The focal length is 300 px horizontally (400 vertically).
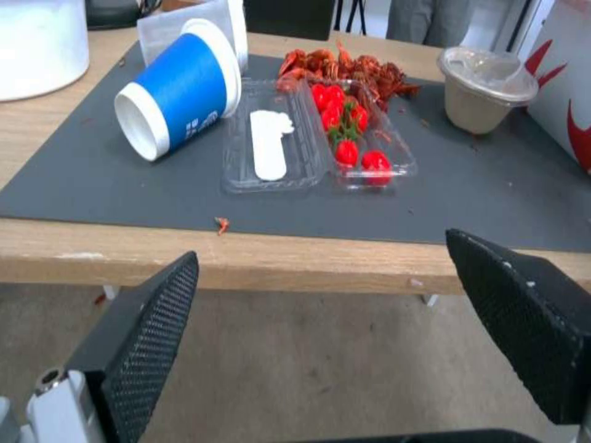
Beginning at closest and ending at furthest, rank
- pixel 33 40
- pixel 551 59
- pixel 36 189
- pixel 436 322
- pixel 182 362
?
pixel 36 189, pixel 33 40, pixel 551 59, pixel 182 362, pixel 436 322

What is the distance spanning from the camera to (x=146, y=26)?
412 millimetres

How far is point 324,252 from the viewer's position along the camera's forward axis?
26.8cm

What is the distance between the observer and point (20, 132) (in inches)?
12.53

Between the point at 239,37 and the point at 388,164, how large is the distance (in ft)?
0.841

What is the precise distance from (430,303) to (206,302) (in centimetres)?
89.8

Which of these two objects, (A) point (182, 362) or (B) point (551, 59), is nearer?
(B) point (551, 59)

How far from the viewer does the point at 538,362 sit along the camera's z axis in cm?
7.7

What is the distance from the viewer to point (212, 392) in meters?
0.863

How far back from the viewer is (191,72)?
310 mm

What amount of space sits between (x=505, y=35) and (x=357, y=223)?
11.353ft

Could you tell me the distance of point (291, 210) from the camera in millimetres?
296

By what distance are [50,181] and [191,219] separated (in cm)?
13.6

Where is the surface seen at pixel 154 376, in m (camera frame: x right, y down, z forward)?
(-0.039, 0.031, 0.084)

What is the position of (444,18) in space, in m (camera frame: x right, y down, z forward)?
(0.641, -0.669, 1.269)

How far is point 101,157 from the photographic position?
1.003 feet

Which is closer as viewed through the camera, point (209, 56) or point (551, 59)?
point (209, 56)

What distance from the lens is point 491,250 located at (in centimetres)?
9.4

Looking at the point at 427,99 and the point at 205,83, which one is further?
the point at 427,99

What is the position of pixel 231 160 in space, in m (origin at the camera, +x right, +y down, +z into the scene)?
(-0.069, -0.055, 0.331)

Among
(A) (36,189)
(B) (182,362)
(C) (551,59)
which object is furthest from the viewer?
(B) (182,362)

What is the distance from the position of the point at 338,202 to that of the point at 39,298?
1185 mm

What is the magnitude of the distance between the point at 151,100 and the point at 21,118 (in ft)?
0.581
